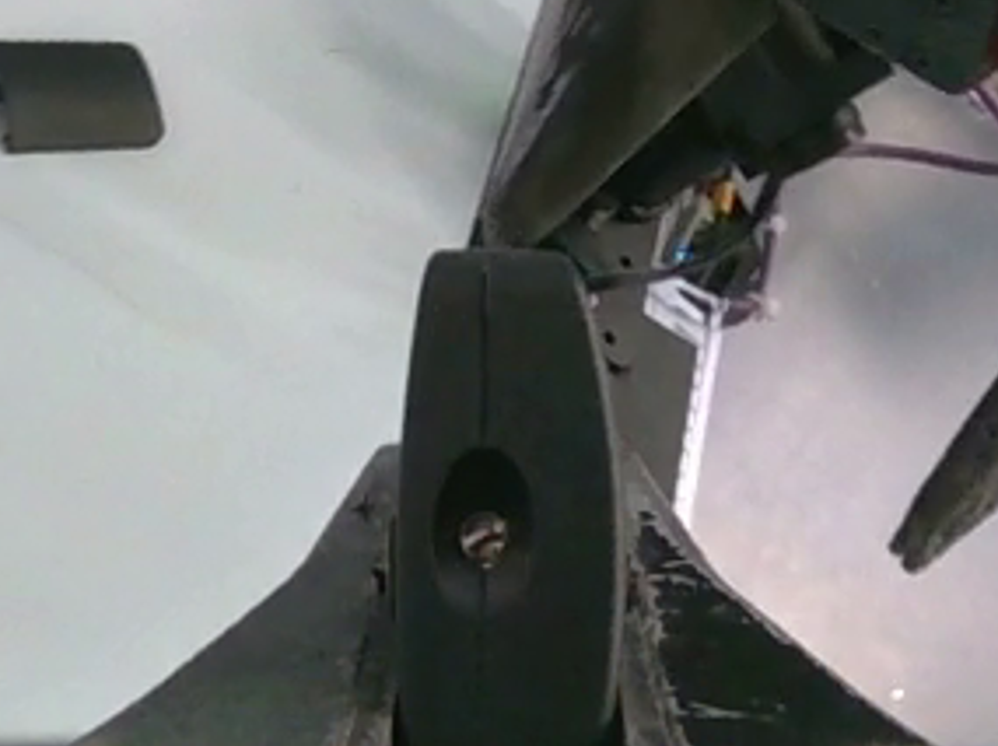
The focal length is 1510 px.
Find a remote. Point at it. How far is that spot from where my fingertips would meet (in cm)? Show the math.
Where the fingertips would meet: at (520, 483), depth ≈ 14.9 cm
Remote: at (502, 450), depth ≈ 9.5 cm
Ahead = object depth - fingertip depth = 9.5 - 14.9 = -5.4 cm
Right of the fingertips ≈ -0.1 cm
Down from the fingertips ≈ -0.9 cm
Straight-line distance = sqrt(ahead^2 + right^2 + down^2) = sqrt((-5.4)^2 + (-0.1)^2 + (-0.9)^2) = 5.5 cm
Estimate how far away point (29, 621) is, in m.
0.424
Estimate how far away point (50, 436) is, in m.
0.449
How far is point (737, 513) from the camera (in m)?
0.631
